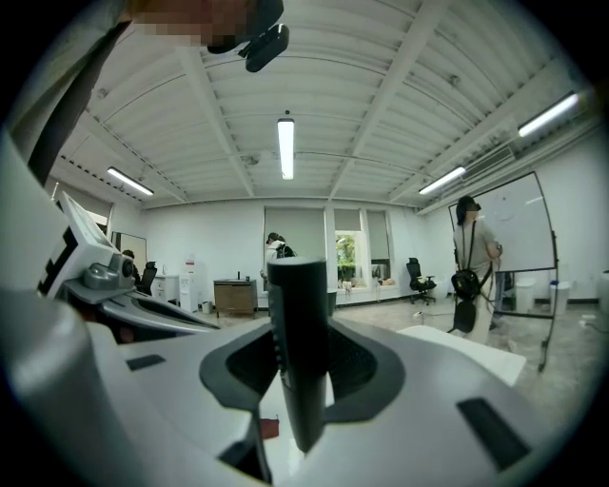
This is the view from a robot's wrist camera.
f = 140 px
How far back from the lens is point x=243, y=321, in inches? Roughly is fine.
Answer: 93 in
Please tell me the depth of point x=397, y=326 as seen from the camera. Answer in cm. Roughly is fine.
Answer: 194 cm
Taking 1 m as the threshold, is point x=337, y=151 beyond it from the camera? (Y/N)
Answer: Y
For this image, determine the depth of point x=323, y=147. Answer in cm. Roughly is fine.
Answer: 206 cm
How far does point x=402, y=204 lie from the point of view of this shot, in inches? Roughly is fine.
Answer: 138 in
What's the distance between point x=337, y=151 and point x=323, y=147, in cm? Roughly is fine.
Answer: 26 cm
